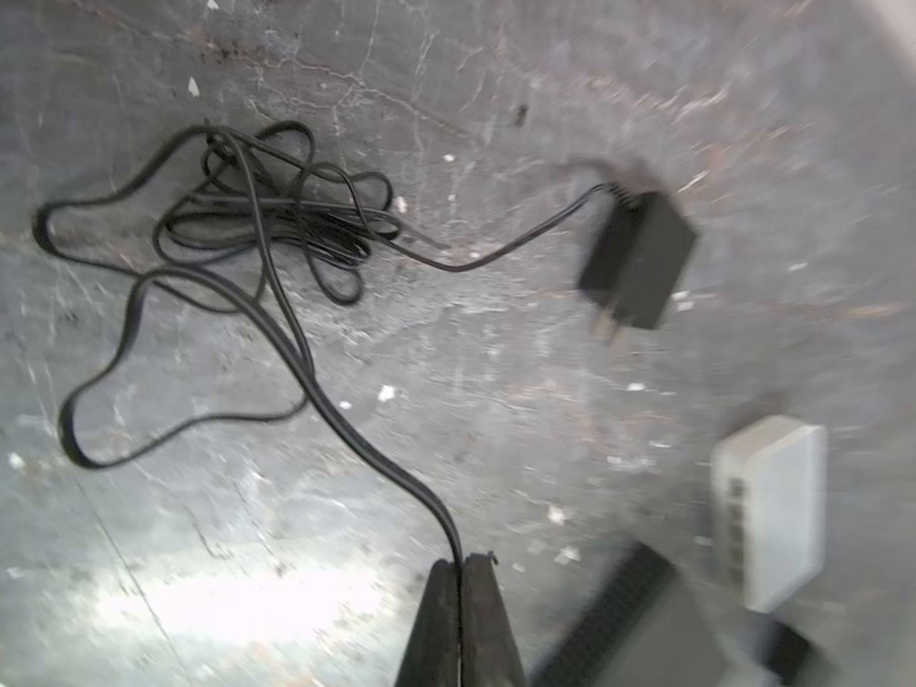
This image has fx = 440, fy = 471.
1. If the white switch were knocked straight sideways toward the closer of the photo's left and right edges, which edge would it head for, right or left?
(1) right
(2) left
1
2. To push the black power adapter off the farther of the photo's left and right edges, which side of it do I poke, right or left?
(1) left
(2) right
2
